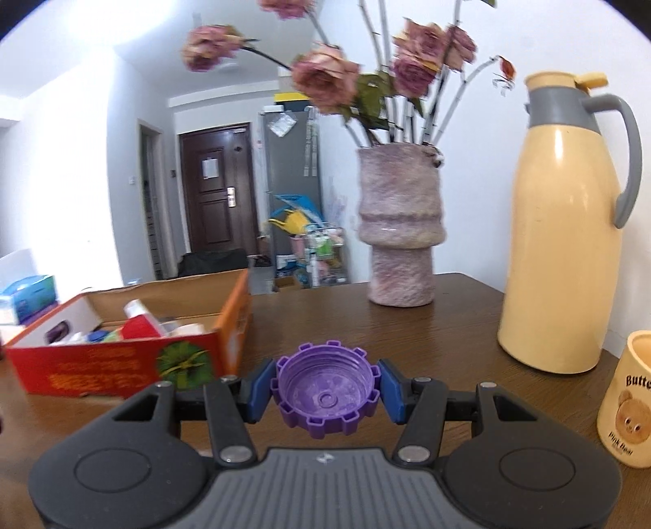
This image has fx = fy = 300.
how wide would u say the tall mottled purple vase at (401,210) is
It measures about 0.124 m.

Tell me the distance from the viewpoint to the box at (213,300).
0.463 m, roughly.

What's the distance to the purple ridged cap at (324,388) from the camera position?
0.135 m, roughly.

